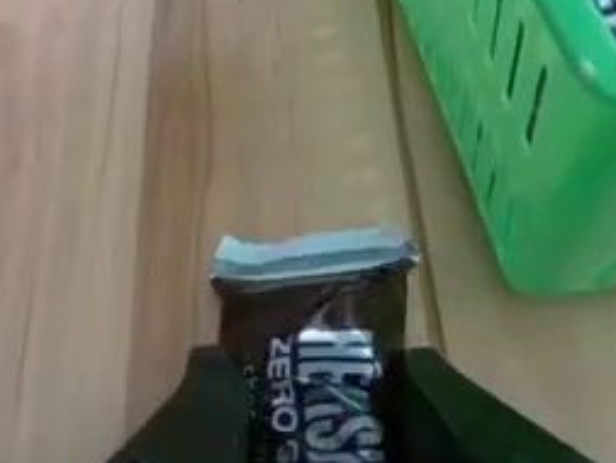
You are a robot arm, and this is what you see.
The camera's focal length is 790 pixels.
Q: Say the depth of the spot at pixel x=393, y=432. A rough figure will do.
A: approx. 10 centimetres
Q: What's the range from the camera to the spot at pixel x=205, y=408? A rough figure will do.
A: approx. 9 centimetres
Q: Guess how far the spot at pixel x=191, y=395 is from the lens. A rough figure will do.
A: approx. 9 centimetres
Q: Say how far the spot at pixel x=473, y=393 is from the spot at pixel x=191, y=395. A rough figure will do.
A: approx. 3 centimetres
Q: Along the viewing direction, how far away is the spot at pixel x=512, y=430? A rough figure will do.
A: approx. 8 centimetres
Q: 4 centimetres: is the spot at pixel x=371, y=364 farther than that from the camera? True or false?
A: true
